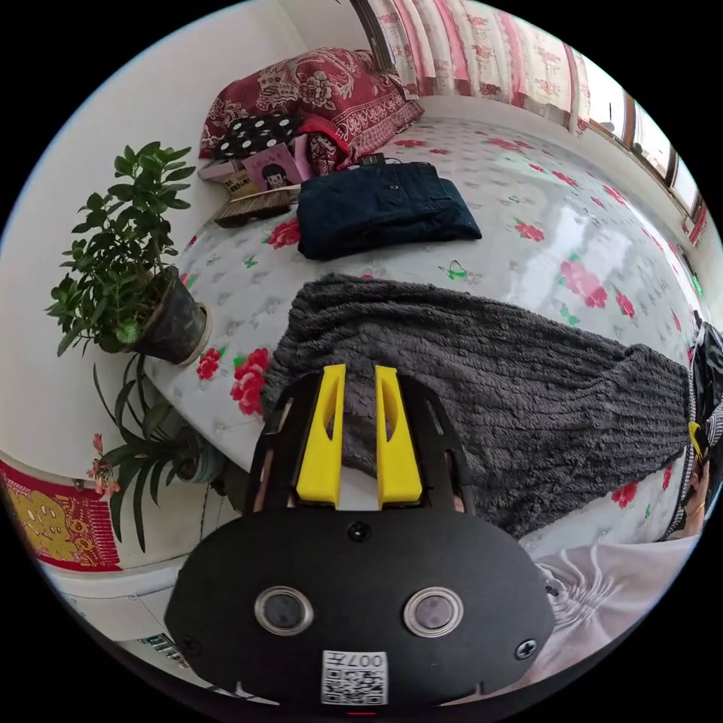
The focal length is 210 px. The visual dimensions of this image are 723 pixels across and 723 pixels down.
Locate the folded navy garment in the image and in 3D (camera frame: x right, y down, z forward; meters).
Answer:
[384,208], at (0.033, -0.277, 0.307)

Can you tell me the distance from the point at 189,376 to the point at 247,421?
0.209 m

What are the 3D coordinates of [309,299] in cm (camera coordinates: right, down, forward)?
(-7.3, -8.9, 26.2)

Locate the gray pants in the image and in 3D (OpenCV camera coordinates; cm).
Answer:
[481,400], at (13.2, 3.7, 21.8)

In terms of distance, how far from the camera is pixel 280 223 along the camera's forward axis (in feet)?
1.521

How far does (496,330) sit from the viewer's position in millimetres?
238

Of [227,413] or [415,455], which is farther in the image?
[227,413]

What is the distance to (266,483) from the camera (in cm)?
6.1

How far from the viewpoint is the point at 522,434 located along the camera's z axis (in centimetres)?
19.4

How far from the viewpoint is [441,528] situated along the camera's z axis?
0.150 ft

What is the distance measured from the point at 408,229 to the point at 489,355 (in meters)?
0.246

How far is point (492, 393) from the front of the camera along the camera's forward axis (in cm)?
21.8

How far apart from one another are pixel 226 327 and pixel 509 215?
0.670 meters

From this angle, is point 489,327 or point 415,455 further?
point 489,327

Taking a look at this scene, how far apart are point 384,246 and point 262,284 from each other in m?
0.256

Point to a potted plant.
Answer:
[129,263]

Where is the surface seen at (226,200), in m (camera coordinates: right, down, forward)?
(-0.551, -0.659, 0.568)

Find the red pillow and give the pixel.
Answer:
[324,83]

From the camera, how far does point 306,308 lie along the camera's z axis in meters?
0.263

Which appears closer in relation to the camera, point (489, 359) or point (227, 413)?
point (489, 359)

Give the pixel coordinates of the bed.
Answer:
[541,225]

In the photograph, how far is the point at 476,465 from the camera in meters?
0.195
